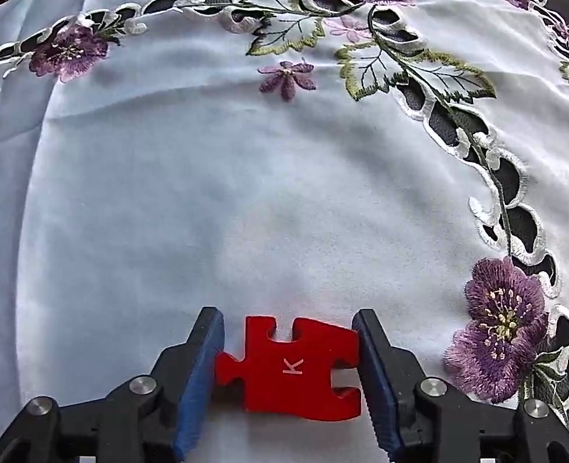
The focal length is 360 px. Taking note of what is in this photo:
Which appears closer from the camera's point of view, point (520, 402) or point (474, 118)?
point (520, 402)

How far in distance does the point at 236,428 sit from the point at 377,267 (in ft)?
0.258

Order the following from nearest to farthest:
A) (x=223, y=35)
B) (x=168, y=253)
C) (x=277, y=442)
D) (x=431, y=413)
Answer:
1. (x=431, y=413)
2. (x=277, y=442)
3. (x=168, y=253)
4. (x=223, y=35)

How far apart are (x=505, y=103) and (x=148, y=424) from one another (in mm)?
222

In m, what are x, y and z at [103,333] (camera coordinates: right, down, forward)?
(-0.068, 0.039, 0.119)

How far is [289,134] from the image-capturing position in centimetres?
15.5

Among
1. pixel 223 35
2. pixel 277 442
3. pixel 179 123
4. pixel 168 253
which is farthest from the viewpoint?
pixel 223 35

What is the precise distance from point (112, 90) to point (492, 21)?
262mm

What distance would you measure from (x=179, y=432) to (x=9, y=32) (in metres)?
0.307

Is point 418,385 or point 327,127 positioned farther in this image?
point 327,127

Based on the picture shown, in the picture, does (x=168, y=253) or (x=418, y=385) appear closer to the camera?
(x=418, y=385)

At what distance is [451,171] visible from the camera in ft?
0.492

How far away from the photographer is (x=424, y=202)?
0.471 ft

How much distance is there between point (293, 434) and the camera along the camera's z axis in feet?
0.358

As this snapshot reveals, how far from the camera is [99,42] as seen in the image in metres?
0.178

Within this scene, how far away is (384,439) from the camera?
0.073m

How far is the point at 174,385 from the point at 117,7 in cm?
23.9

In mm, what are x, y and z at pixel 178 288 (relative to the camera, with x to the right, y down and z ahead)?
(-39, 21, 128)

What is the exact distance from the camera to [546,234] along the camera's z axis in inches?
5.49

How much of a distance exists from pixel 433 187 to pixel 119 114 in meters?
0.152

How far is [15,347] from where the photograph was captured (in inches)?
4.44

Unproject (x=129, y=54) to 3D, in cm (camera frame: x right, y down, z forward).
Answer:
(-8.9, -10.1, 17.3)

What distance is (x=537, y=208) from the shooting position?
0.145m
